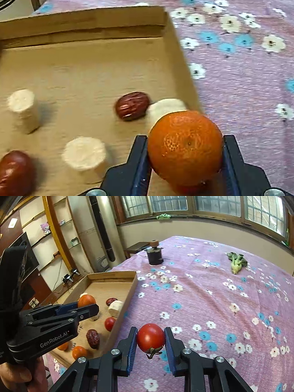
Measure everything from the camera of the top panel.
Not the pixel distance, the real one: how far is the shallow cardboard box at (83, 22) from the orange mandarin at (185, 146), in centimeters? Approx. 21.9cm
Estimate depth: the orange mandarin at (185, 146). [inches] Approx. 4.0in
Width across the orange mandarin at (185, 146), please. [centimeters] Approx. 3.0cm
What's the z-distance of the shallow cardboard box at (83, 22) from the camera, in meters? Approx. 0.276m
